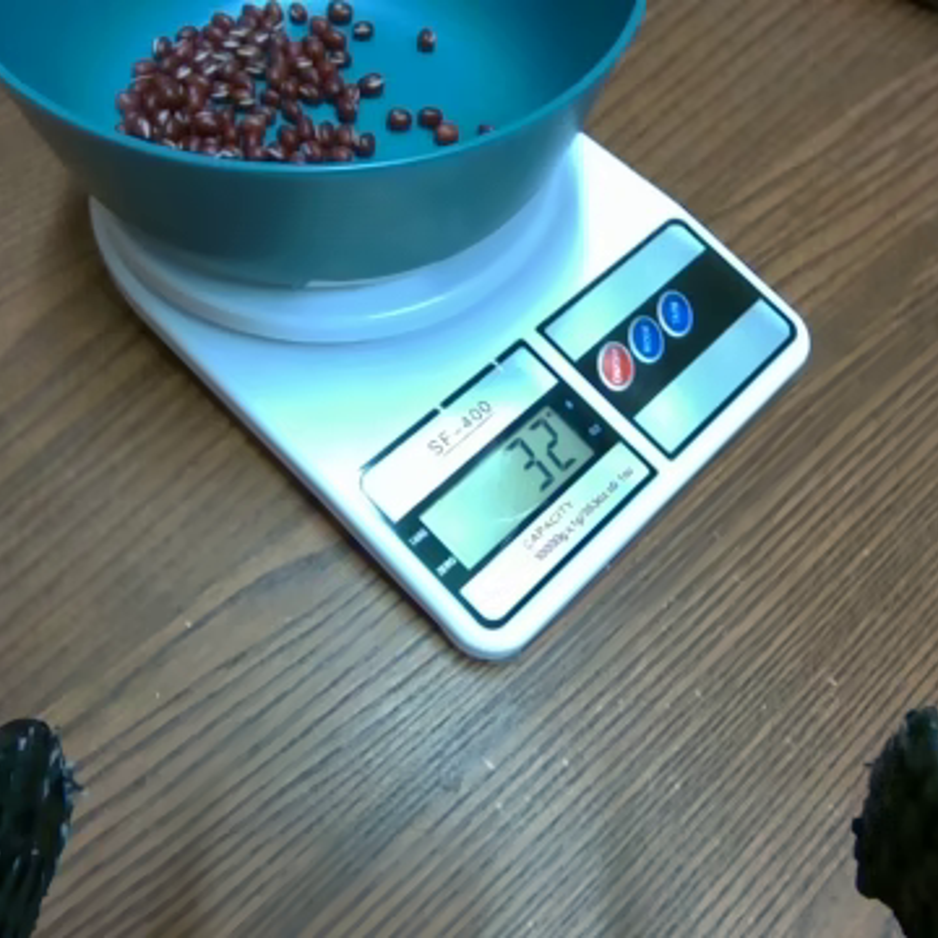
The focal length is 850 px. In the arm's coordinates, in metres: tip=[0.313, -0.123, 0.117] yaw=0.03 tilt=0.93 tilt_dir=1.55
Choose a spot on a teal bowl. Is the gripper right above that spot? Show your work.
Teal bowl: pixel (326, 222)
Going straight down, the gripper lands at: (442, 843)
Offset right in the picture ≈ -0.031 m
Offset up in the picture ≈ 0.118 m
Picture right, in the arm's axes = (cos(yaw), sin(yaw)) = (cos(0.03), sin(0.03)) = (1.000, 0.030)
Picture up, in the arm's axes = (-sin(yaw), cos(yaw)) = (-0.030, 1.000)
Move = offset right × picture right + offset up × picture up = -0.031 × (1.000, 0.030) + 0.118 × (-0.030, 1.000) = (-0.035, 0.117) m
Target = tip + move = (0.313, -0.123) + (-0.035, 0.117) = (0.278, -0.006) m
Distance to move = √((-0.035)² + 0.117²) = 0.122 m
Lined up (within 0.02 m)? 0.122 ≥ 0.02, so no
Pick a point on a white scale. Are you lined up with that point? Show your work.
White scale: pixel (498, 394)
Going straight down, the gripper lands at: (442, 843)
Offset right in the picture ≈ 0.011 m
Offset up in the picture ≈ 0.116 m
Picture right, in the arm's axes = (cos(yaw), sin(yaw)) = (cos(0.03), sin(0.03)) = (1.000, 0.030)
Picture up, in the arm's axes = (-sin(yaw), cos(yaw)) = (-0.030, 1.000)
Move = offset right × picture right + offset up × picture up = 0.011 × (1.000, 0.030) + 0.116 × (-0.030, 1.000) = (0.008, 0.116) m
Target = tip + move = (0.313, -0.123) + (0.008, 0.116) = (0.321, -0.007) m
Distance to move = √(0.008² + 0.116²) = 0.116 m
Lined up (within 0.02 m)? 0.116 ≥ 0.02, so no
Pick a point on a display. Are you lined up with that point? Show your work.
Display: pixel (535, 459)
Going straight down, the gripper lands at: (442, 843)
Offset right in the picture ≈ 0.022 m
Offset up in the picture ≈ 0.097 m
Picture right, in the arm's axes = (cos(yaw), sin(yaw)) = (cos(0.03), sin(0.03)) = (1.000, 0.030)
Picture up, in the arm's axes = (-sin(yaw), cos(yaw)) = (-0.030, 1.000)
Move = offset right × picture right + offset up × picture up = 0.022 × (1.000, 0.030) + 0.097 × (-0.030, 1.000) = (0.019, 0.098) m
Target = tip + move = (0.313, -0.123) + (0.019, 0.098) = (0.332, -0.025) m
Distance to move = √(0.019² + 0.098²) = 0.100 m
Lined up (within 0.02 m)? 0.100 ≥ 0.02, so no
